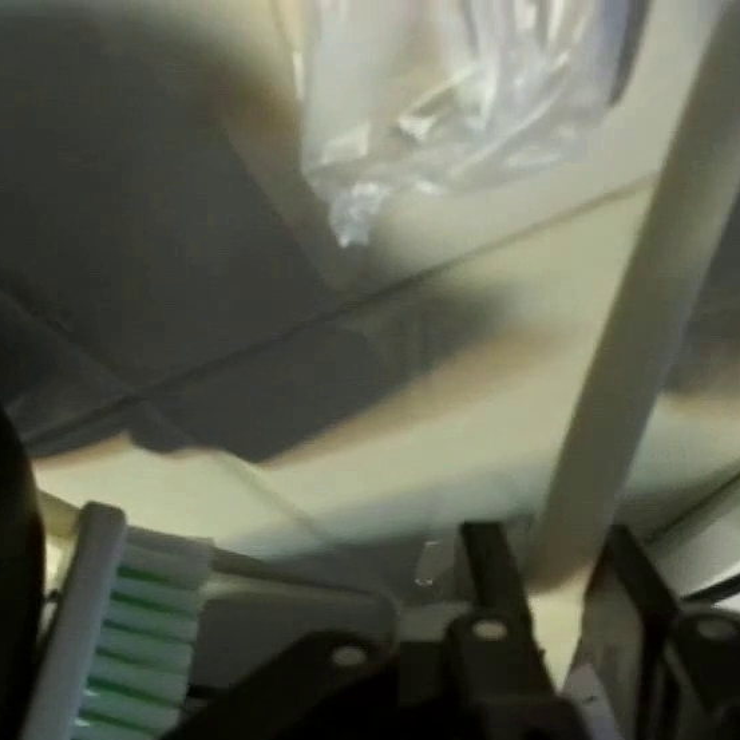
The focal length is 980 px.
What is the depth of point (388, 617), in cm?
31.3
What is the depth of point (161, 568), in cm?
20.4
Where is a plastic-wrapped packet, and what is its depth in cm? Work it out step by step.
Location: (455, 88)
Endpoints: (303, 122), (598, 122)
Apparent size = 598 − 303 = 295 px
Real size ≈ 4.7 cm
Distance = focal length × real size / apparent size = 980 × 4.7 / 295 = 15.6 cm
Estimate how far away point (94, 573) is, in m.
0.194
